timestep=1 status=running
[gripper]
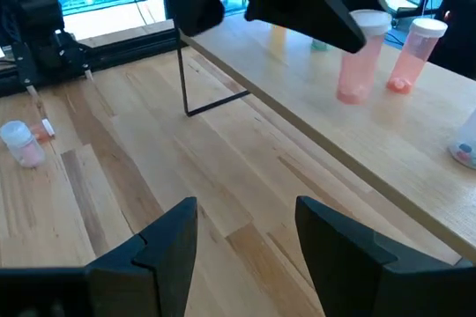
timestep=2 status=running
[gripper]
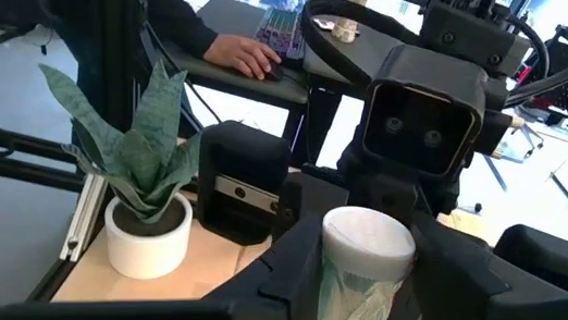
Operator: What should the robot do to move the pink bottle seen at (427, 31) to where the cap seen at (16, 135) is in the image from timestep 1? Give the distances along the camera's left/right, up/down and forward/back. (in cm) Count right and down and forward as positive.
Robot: (-44.3, 7.5, 13.7)
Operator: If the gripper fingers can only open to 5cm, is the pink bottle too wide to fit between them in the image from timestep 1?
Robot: Nope.
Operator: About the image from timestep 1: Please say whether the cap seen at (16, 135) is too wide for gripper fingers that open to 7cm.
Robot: Nope.
